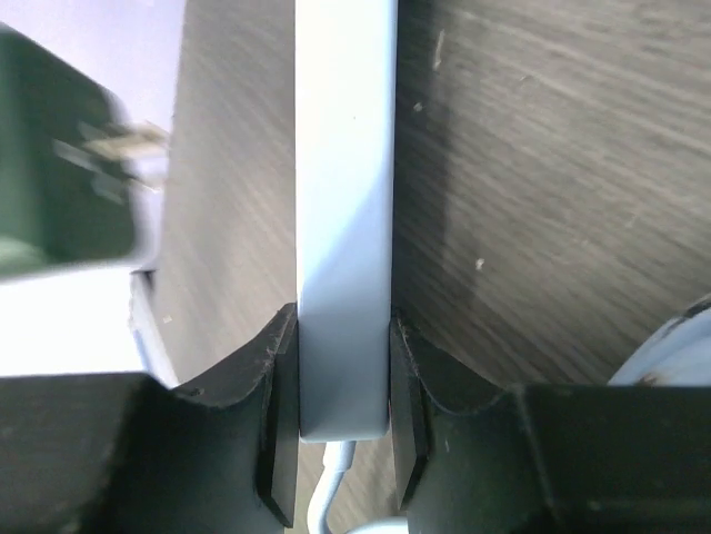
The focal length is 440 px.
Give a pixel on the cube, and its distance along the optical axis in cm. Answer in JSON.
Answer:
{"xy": [56, 167], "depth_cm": 10.3}

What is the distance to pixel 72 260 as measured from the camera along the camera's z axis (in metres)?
0.104

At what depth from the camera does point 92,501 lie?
34mm

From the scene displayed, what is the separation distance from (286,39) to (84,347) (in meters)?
0.481

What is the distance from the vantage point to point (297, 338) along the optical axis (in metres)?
0.127

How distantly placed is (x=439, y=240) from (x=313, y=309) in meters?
0.047

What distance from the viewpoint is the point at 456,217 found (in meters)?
0.133

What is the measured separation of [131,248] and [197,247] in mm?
200

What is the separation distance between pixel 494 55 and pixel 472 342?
82mm

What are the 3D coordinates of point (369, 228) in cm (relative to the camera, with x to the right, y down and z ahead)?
(0.3, -1.0, 12.0)

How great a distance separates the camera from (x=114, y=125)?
0.130m

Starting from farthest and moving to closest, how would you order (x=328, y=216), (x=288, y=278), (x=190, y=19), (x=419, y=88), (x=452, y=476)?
(x=190, y=19) → (x=288, y=278) → (x=419, y=88) → (x=328, y=216) → (x=452, y=476)

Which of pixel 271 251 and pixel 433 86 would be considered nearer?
pixel 433 86

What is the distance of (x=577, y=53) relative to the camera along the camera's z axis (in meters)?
0.100

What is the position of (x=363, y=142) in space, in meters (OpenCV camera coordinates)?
(0.002, -0.033, 0.116)

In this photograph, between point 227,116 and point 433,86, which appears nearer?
point 433,86

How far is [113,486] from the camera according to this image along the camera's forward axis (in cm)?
3.5

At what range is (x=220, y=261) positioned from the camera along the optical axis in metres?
0.288
